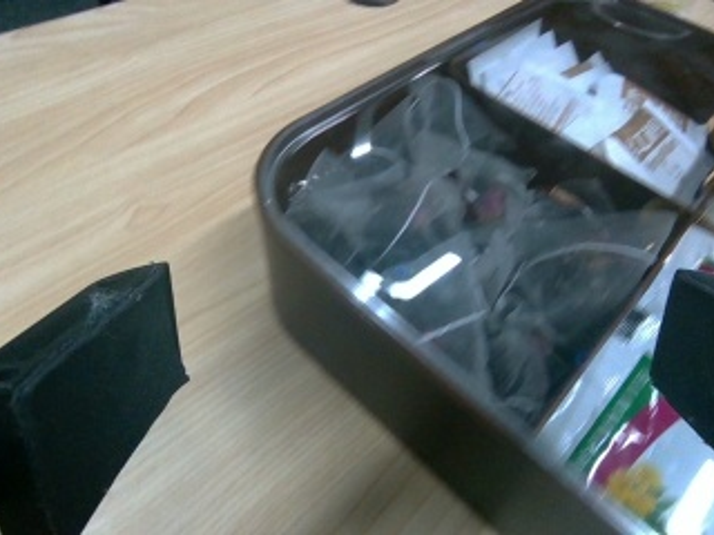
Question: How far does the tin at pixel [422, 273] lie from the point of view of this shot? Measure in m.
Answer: It's about 0.160 metres away.

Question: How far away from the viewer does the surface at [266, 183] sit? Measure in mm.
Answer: Roughly 162 millimetres from the viewpoint.

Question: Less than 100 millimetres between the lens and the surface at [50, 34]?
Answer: No

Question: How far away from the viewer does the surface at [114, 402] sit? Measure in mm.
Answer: I'd estimate 72 millimetres.

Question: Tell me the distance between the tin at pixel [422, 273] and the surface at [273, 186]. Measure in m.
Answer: Roughly 0.058 metres.

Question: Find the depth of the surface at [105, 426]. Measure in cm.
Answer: About 7.0 centimetres.

